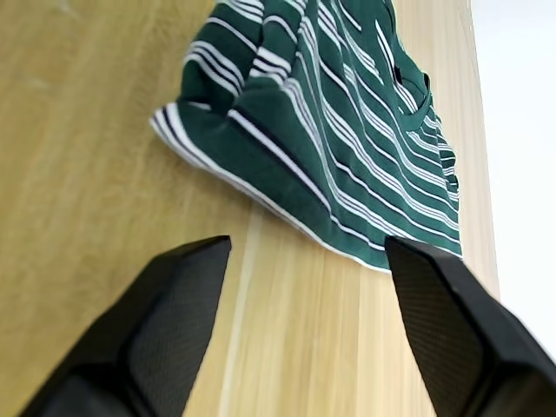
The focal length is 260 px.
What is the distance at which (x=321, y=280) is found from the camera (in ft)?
0.51

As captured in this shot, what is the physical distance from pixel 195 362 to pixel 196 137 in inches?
2.84

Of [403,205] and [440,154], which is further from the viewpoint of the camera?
[440,154]

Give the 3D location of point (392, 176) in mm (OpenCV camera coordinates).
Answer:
(98, -40, 231)

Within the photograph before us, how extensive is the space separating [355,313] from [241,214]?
112 millimetres

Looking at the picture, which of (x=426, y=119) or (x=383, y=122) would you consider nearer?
(x=383, y=122)

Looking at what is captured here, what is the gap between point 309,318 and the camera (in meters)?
0.15

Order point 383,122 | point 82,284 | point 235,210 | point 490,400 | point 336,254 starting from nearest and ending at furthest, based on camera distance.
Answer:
point 490,400 → point 82,284 → point 235,210 → point 336,254 → point 383,122

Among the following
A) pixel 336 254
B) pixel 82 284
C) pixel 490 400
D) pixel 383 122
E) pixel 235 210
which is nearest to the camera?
pixel 490 400

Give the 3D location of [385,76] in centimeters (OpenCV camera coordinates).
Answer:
(9.4, -13.2, 23.7)

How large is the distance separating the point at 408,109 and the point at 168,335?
30.7 centimetres

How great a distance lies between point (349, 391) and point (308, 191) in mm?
131

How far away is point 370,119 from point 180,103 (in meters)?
0.17

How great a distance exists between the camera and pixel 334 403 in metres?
0.15

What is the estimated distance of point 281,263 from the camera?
13.4 centimetres

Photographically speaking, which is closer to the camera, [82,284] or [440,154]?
[82,284]

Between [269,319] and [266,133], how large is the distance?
8.4 cm

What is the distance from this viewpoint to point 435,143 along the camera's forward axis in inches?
13.02

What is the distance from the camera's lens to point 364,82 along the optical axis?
0.21m

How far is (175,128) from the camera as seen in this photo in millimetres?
89

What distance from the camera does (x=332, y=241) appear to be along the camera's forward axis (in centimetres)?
16.1

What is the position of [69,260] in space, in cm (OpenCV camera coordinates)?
(-6.0, 1.1, 7.5)

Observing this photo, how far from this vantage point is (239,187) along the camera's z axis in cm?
11.1
